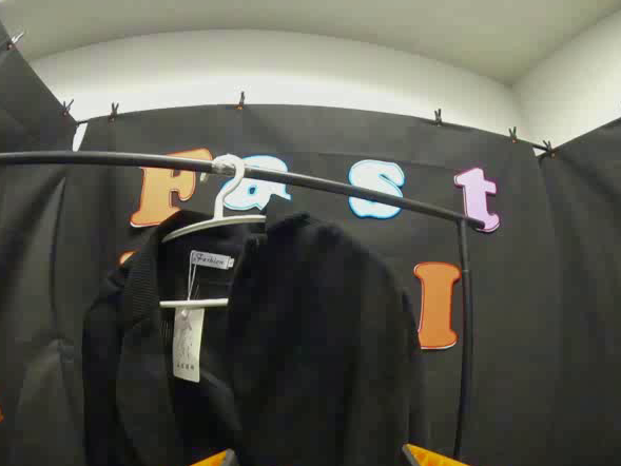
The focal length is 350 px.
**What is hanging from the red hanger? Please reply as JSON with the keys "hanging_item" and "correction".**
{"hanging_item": "a black garment with tags", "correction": "the hanger is white, not red"}

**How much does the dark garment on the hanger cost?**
I can't tell its price from this photo.

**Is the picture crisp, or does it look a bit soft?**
It looks a bit soft, with fine details such as the small print on the tag hard to make out.

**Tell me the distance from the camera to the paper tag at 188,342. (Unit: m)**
0.356 metres

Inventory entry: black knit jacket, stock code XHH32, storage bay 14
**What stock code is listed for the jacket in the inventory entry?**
XHH32

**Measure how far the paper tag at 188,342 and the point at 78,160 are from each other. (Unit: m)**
0.299 metres

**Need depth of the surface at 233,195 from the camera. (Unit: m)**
1.147 metres

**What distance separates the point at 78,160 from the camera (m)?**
0.350 metres

